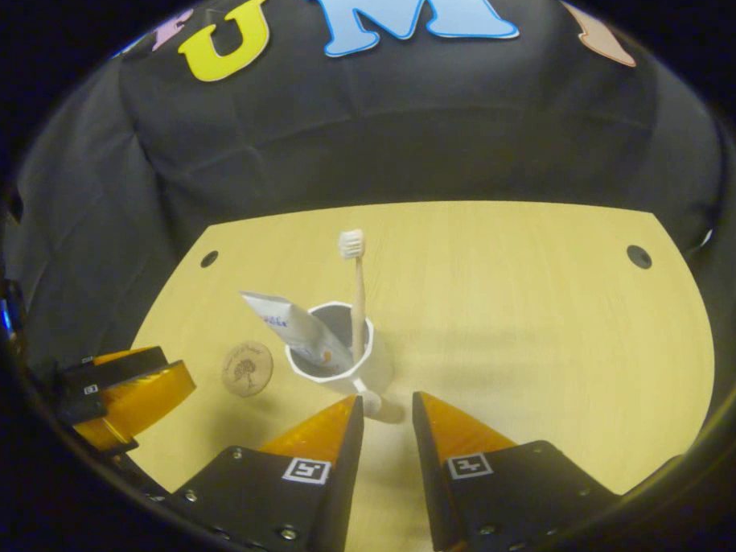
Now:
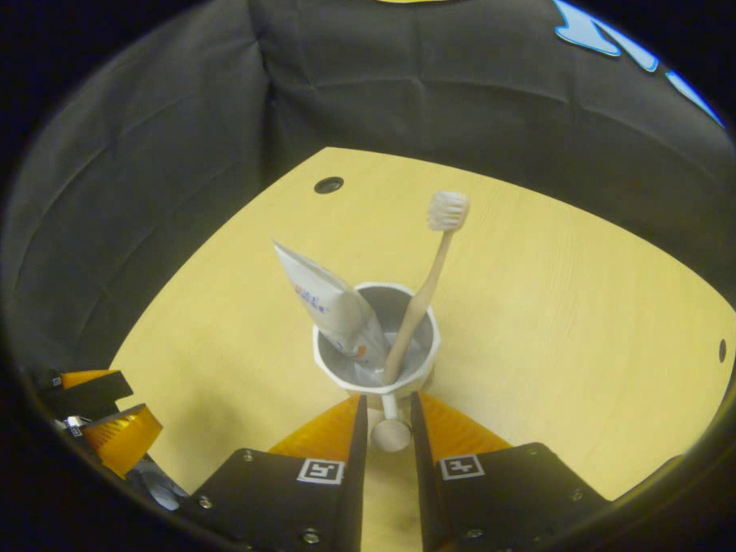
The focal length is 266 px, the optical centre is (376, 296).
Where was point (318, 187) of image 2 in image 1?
[203, 263]
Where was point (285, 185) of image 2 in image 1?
[182, 267]
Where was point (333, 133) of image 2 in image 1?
[214, 212]
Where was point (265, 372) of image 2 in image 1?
[193, 394]
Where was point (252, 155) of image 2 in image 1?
[164, 245]
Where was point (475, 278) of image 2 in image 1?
[301, 292]
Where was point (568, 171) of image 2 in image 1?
[384, 176]
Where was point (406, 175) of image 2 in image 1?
[258, 233]
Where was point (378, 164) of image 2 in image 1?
[240, 230]
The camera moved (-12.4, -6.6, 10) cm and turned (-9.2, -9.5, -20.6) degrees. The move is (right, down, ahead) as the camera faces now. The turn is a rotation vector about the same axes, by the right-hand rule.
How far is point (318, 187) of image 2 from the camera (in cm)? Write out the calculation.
Match in image 1: (203, 263)
Lens distortion: too large to triangulate
Depth ≈ 37.6 cm
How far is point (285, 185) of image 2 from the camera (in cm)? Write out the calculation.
Match in image 1: (182, 267)
Lens distortion: too large to triangulate
Depth ≈ 39.2 cm
